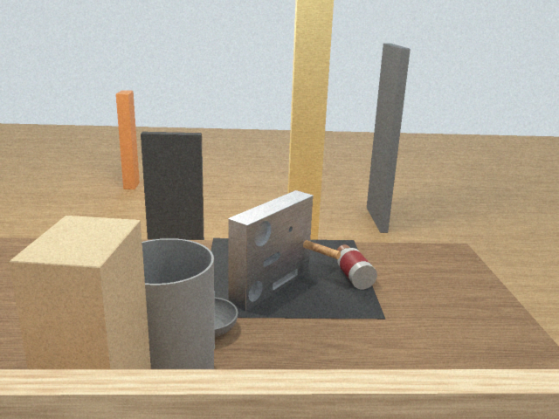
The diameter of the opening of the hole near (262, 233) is 1.6 in.
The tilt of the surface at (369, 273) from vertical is 0°.
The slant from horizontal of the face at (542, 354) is 0°.
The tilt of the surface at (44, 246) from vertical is 90°.
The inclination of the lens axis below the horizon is 21°.
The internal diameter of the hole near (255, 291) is 1.3 in.
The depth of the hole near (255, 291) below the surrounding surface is 0.5 in.
